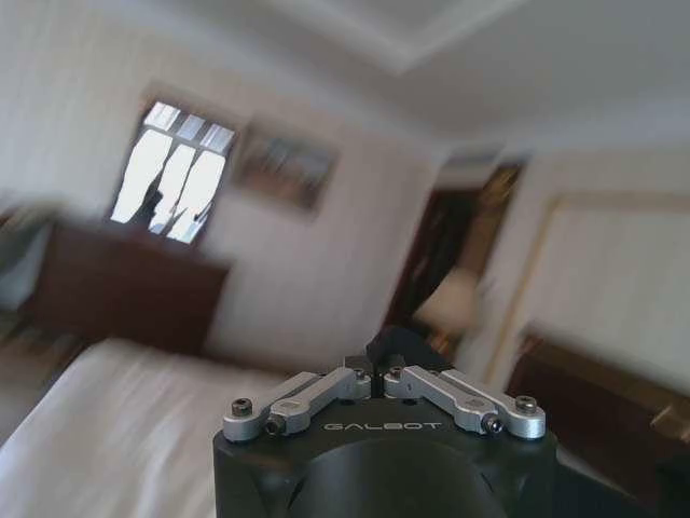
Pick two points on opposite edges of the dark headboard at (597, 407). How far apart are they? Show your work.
True size ≈ 43.6 cm
Opposite edges: (575, 454), (618, 367)
Size in pixels = √((618 - 575)² + (454 - 367)²) = 97 px
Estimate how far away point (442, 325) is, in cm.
258.4
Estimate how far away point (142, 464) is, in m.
1.007
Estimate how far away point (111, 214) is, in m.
3.000
